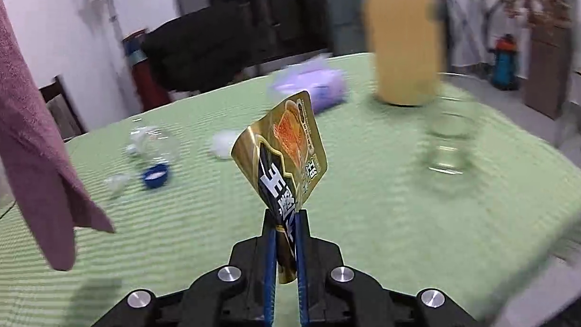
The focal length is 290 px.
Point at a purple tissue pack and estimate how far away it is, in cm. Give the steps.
Pixel: (313, 76)
Edges: (299, 63), (320, 111)
Size in the image = sqrt((320 - 299)**2 + (111 - 63)**2) = 52 px
Physical size ~ 10.2 cm
Depth = focal length * physical size / size in the image = 290 * 10.2 / 52 = 56.9 cm
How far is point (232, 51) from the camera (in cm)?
118.5
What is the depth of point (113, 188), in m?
0.459
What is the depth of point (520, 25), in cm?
170.8
